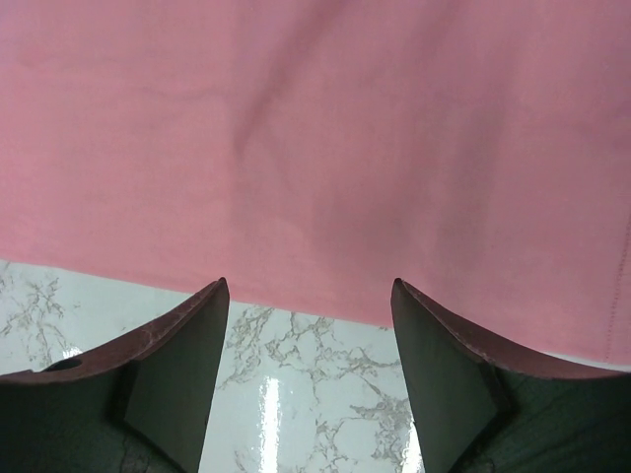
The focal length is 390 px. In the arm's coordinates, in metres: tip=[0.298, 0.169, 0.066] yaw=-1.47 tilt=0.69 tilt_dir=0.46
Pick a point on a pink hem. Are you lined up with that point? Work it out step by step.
Pink hem: pixel (315, 128)
Going straight down, the gripper lands at: (337, 255)
Gap right in the image ≈ -0.011 m
Gap up in the image ≈ 0.063 m
Image right, in the arm's axes = (cos(yaw), sin(yaw)) = (cos(-1.47), sin(-1.47)) = (0.101, -0.995)
Image up, in the arm's axes = (-sin(yaw), cos(yaw)) = (0.995, 0.101)
Move = gap right × image right + gap up × image up = -0.011 × (0.101, -0.995) + 0.063 × (0.995, 0.101) = (0.062, 0.017) m
Target = tip + move = (0.298, 0.169) + (0.062, 0.017) = (0.360, 0.186) m
Length of the move = √(0.062² + 0.017²) = 0.064 m
Lined up (within 0.02 m)? 0.064 ≥ 0.02, so no
